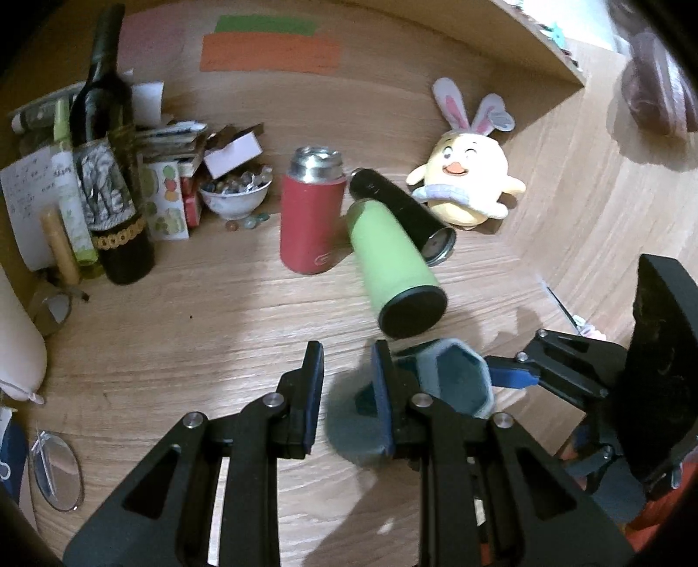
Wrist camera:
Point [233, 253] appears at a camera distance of 292 mm.
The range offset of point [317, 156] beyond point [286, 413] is 138 mm.
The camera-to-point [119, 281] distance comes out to 212 mm.
